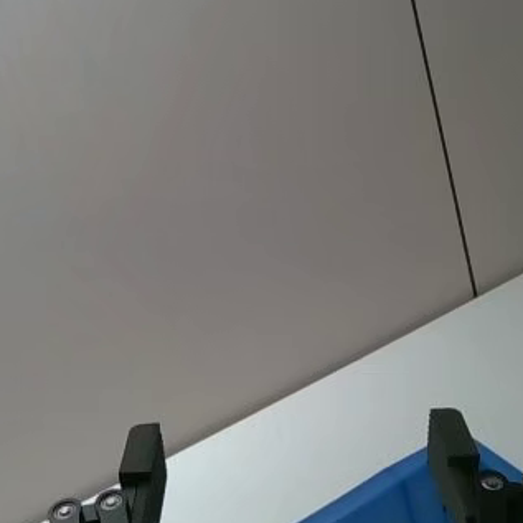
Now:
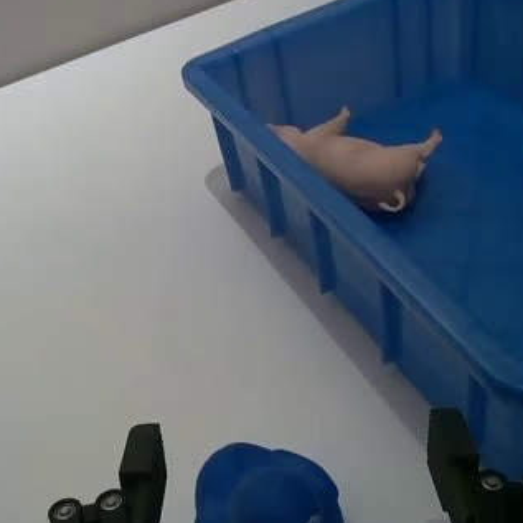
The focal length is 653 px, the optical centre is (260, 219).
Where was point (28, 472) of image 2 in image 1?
out of view
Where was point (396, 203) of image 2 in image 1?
out of view
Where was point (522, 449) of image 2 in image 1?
out of view
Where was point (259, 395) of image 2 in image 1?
out of view
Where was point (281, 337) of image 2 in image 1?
out of view
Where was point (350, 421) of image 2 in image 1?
out of view
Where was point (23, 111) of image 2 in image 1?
out of view
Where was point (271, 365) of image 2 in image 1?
out of view
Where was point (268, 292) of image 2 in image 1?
out of view
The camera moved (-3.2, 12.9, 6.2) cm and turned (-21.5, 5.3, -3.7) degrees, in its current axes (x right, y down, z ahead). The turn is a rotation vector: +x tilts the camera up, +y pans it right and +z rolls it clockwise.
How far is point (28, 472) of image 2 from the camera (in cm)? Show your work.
Same point in image 1: out of view, so can't triangulate
Estimated depth ~ 25.3 cm
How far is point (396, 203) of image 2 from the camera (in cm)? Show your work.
Same point in image 1: out of view, so can't triangulate
Estimated depth ~ 30.3 cm
